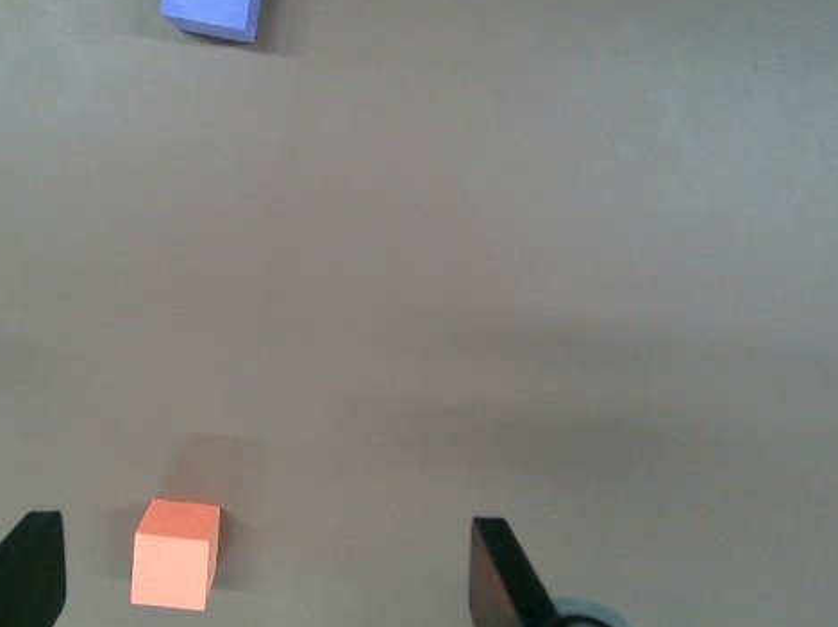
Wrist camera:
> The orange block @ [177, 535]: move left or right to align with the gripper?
right
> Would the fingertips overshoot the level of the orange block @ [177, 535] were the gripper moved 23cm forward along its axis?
no
